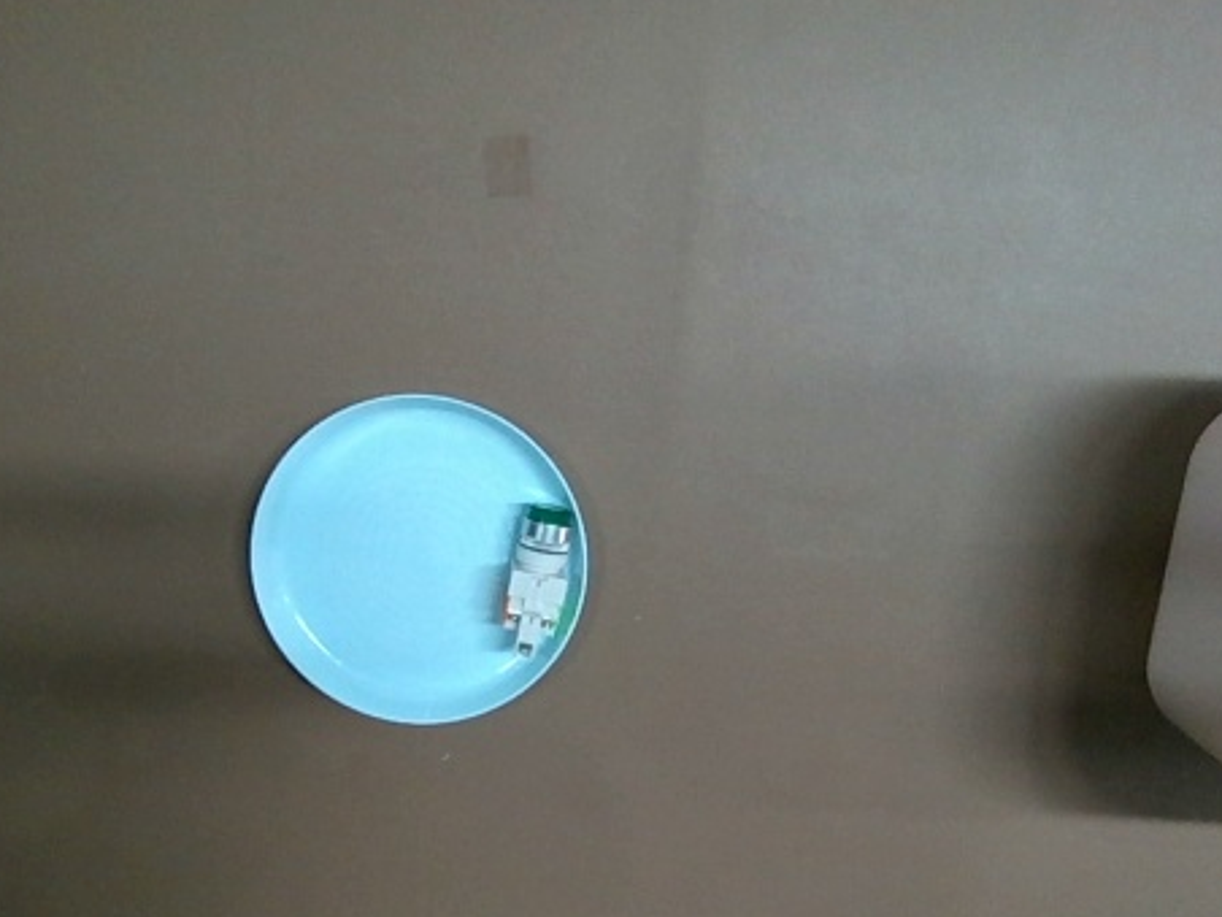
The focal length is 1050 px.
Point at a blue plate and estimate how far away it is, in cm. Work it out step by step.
Pixel: (390, 509)
Endpoints: (252, 559), (588, 559)
Size in pixels = 588 − 252 = 336 px
True size ≈ 18.6 cm
Distance = focal length × true size / size in pixels = 1050 × 18.6 / 336 = 58.1 cm
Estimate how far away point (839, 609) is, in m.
0.60
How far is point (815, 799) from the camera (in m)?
0.62
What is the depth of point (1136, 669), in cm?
60.3
